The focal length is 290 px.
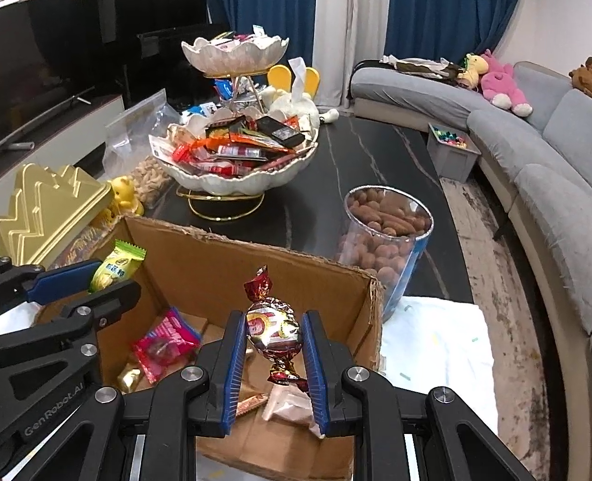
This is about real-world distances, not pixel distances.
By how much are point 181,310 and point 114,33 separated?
188.3cm

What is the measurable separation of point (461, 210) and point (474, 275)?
426 mm

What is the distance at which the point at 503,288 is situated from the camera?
89.5 cm

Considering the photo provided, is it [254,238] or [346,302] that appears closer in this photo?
[346,302]

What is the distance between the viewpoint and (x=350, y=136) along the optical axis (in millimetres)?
766

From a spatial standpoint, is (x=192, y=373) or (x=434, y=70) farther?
(x=434, y=70)

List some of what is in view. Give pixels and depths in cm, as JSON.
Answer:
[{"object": "foil-wrapped candy", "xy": [272, 327], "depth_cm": 11.0}, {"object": "cloth", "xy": [434, 341], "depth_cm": 31.9}, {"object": "green packet", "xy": [117, 265], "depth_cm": 14.9}]

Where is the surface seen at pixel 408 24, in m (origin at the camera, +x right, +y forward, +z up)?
(0.966, 1.754, 1.753)

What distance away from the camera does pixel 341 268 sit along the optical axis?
0.688 ft

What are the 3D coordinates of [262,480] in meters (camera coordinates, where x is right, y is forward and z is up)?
(-0.026, 0.202, -0.225)

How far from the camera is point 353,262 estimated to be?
292 mm

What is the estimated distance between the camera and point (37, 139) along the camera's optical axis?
0.891m

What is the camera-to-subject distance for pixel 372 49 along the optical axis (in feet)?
6.528

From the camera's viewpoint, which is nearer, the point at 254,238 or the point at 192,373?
the point at 192,373

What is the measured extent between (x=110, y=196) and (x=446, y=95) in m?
1.798

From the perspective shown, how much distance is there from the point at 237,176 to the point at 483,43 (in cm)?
259.3

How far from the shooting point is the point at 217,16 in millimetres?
1963

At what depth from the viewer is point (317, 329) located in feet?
0.337
